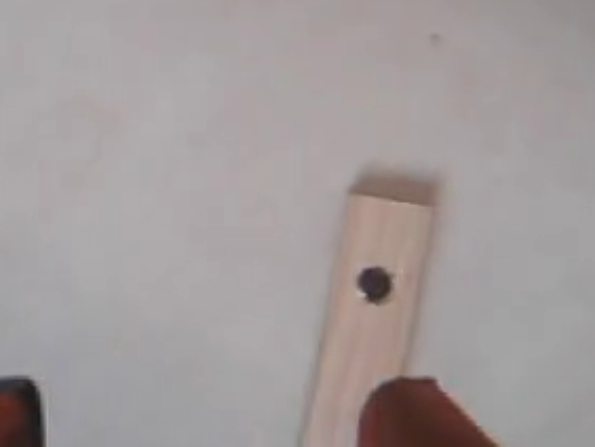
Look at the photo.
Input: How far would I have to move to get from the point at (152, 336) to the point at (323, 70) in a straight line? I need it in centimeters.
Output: ~6.8 centimeters.
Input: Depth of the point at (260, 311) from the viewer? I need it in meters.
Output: ~0.224 meters.
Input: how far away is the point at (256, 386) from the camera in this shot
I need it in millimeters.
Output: ~225 millimeters.
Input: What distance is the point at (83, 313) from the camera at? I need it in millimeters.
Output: ~218 millimeters.
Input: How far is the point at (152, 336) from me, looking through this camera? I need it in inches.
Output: ~8.7 inches.
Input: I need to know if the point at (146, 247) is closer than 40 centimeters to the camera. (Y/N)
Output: Y.
